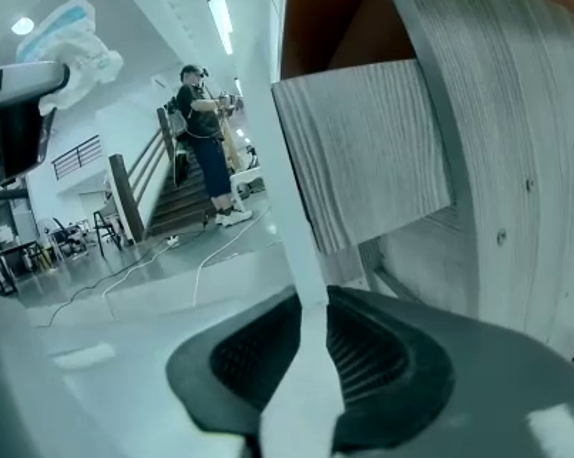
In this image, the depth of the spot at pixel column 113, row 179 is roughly 2.64 meters.
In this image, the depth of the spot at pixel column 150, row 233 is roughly 3.03 meters.
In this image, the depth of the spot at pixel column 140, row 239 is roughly 2.89 meters.
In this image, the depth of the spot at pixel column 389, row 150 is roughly 0.08 meters.
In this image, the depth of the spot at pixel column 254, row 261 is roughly 1.02 meters.
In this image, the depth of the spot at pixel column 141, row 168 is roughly 3.31 meters.
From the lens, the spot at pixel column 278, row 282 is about 0.88 meters away.
